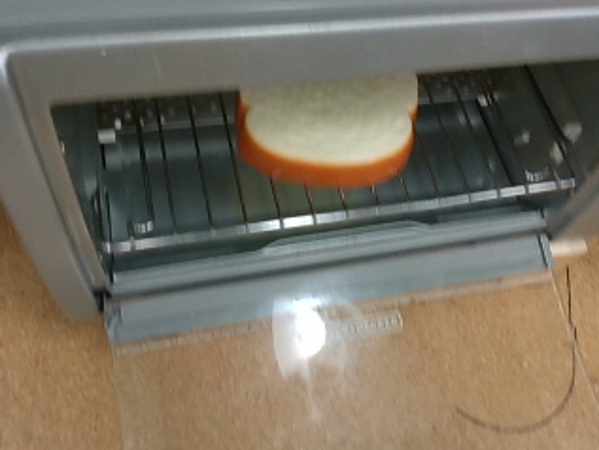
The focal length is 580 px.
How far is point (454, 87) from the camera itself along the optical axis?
411mm

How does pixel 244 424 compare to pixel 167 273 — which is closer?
pixel 167 273

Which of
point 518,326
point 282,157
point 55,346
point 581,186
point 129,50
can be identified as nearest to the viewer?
point 129,50

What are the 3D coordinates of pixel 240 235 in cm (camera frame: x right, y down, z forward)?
(-3.1, 0.5, 30.5)

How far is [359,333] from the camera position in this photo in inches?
13.95

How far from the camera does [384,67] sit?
233 millimetres

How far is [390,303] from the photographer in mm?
363

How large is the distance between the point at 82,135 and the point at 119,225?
48 mm

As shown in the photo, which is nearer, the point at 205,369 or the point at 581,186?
the point at 581,186

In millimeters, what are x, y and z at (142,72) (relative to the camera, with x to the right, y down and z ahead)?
(-56, -54, 209)

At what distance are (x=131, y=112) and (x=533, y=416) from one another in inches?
13.38

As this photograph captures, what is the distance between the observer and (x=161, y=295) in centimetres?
33.6

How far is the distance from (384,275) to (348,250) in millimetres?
31

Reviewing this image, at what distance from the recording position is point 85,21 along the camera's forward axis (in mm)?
199

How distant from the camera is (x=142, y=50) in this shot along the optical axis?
20.3 cm

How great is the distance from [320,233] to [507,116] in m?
0.165

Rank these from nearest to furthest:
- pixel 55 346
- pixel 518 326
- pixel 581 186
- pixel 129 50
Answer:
pixel 129 50 → pixel 581 186 → pixel 55 346 → pixel 518 326

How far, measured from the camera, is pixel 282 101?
0.309m

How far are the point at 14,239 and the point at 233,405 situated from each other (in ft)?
0.644

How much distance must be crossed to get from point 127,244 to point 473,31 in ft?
0.605

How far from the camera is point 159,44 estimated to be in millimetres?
204

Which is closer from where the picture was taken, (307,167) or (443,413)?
(307,167)

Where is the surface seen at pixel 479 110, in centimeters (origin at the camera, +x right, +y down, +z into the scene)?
(13.3, -8.4, 42.6)
